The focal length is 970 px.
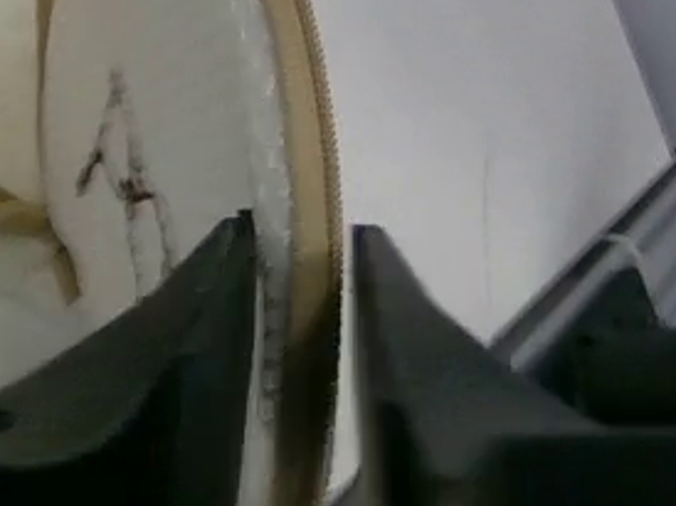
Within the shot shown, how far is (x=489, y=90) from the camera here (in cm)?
49.6

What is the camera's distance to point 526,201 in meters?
0.502

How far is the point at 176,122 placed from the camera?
171 mm

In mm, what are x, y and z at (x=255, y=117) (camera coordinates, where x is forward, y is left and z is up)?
(143, 12, 20)

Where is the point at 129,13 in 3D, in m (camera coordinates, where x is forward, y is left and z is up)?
(0.183, 0.040, 0.046)

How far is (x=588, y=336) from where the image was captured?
485 mm

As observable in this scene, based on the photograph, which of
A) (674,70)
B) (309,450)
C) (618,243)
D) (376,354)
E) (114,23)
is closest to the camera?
(376,354)

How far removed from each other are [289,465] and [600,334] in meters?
0.375

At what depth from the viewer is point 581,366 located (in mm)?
471

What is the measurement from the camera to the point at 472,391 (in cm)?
8.4

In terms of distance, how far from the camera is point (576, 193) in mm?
543

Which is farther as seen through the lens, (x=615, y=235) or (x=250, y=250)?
(x=615, y=235)

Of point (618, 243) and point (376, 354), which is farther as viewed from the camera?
point (618, 243)

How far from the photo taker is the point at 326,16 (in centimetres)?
40.7

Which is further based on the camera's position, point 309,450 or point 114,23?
point 114,23

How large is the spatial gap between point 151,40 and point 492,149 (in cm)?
33.1

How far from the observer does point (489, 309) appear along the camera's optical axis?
0.458 meters

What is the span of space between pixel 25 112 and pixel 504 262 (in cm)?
26.1

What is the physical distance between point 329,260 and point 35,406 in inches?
2.41

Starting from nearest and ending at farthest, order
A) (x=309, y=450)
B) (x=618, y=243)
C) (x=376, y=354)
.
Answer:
(x=376, y=354) < (x=309, y=450) < (x=618, y=243)

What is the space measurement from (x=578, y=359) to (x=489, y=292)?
57 mm

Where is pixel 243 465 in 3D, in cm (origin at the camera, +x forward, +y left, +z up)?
(13.9, 1.3, -2.9)
